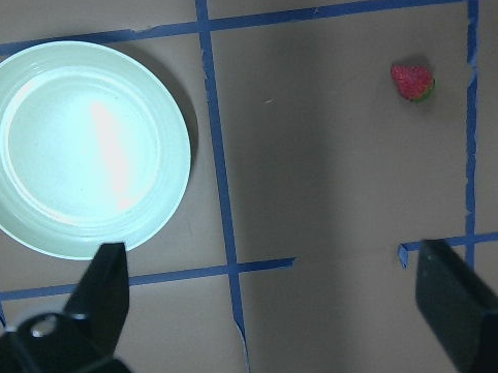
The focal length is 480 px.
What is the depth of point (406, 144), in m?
0.46
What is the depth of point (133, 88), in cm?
42.3
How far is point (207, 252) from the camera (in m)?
0.48
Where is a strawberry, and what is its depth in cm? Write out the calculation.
Location: (415, 82)
Edges: (395, 83), (434, 83)
Span in the image = 434 − 395 = 39 px
Real span ≈ 3.2 cm
Distance from the camera = focal length × real span / span in the image = 480 × 3.2 / 39 = 39.4 cm
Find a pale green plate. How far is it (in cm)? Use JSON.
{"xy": [75, 138], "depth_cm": 43.7}
